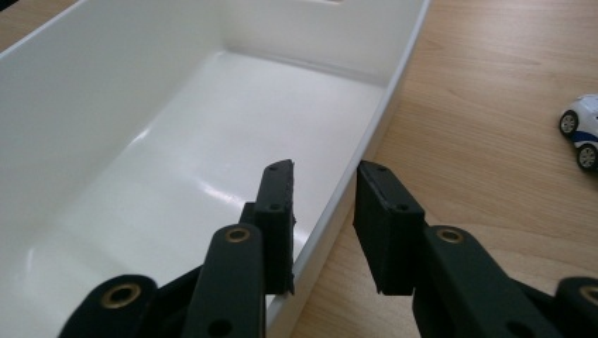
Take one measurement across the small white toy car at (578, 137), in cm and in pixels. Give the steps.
Actual size ≈ 4.3 cm
Edges: (578, 97), (578, 165)
Size in the image = 165 - 97 = 68 px
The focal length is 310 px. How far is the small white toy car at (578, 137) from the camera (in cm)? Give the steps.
Distance = focal length * actual size / size in the image = 310 * 4.3 / 68 = 19.6 cm
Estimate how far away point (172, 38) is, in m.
0.257
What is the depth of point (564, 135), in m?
0.198
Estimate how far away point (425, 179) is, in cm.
19.6
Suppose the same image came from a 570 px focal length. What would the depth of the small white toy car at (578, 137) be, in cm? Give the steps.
Distance = focal length * actual size / size in the image = 570 * 4.3 / 68 = 36.0 cm
